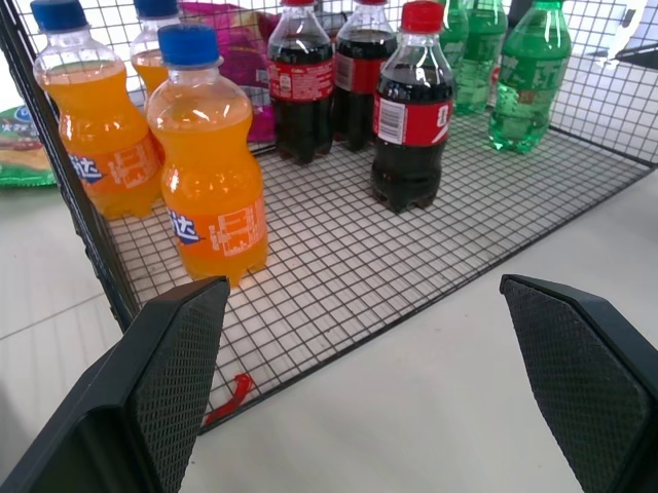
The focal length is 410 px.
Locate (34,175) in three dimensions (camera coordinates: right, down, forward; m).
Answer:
(-0.260, -0.067, 0.350)

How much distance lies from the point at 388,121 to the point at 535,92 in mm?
186

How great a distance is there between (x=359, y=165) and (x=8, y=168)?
32.0 centimetres

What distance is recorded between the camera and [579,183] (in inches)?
15.19

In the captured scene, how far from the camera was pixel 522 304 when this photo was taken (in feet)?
0.310

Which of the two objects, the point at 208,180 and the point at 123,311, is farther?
the point at 208,180

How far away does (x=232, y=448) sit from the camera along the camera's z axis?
0.641 ft

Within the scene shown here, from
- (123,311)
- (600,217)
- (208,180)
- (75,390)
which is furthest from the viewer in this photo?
(600,217)

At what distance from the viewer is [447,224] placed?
1.102 feet

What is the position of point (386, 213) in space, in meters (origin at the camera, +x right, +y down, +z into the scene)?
(0.048, -0.032, 0.348)

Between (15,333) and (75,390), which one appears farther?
(15,333)

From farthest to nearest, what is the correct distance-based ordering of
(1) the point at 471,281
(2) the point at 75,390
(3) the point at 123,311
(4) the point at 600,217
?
(4) the point at 600,217 > (1) the point at 471,281 > (3) the point at 123,311 > (2) the point at 75,390

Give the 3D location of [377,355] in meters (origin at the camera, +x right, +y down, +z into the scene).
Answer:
(0.028, 0.062, 0.236)

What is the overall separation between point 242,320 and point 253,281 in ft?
0.116

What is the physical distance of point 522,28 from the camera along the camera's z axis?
373 millimetres

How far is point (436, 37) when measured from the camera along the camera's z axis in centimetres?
27.6

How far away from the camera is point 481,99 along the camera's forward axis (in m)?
0.499

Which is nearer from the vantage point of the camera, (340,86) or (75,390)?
(75,390)

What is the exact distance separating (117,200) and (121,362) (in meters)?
0.292

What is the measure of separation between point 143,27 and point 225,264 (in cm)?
17.8

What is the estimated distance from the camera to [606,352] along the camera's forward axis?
0.066 meters

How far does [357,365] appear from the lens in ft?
0.762

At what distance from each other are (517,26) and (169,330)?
43.8 centimetres
